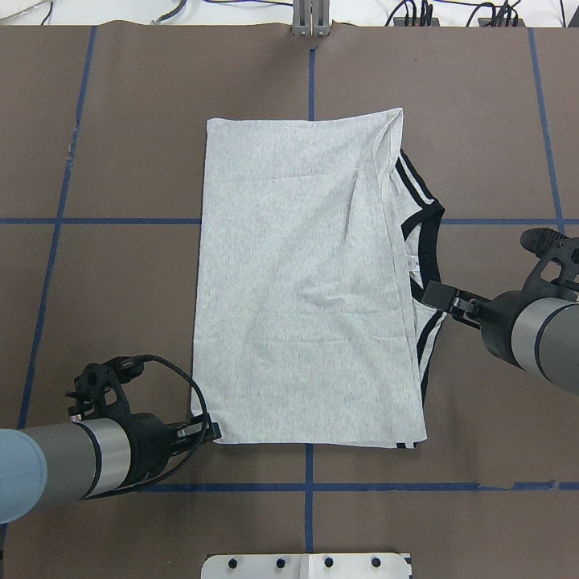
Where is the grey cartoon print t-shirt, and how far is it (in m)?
(314, 330), 0.827 m
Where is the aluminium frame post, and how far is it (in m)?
(310, 18), 0.992 m
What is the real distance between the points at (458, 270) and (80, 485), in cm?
59.5
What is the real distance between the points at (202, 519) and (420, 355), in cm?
37.2
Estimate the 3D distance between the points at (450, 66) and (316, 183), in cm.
35.0
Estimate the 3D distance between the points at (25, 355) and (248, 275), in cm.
34.2
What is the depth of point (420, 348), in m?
0.816
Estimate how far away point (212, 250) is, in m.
0.864
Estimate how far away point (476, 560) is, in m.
0.729
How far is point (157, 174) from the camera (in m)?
0.928
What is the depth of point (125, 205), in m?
0.903
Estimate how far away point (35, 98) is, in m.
0.978
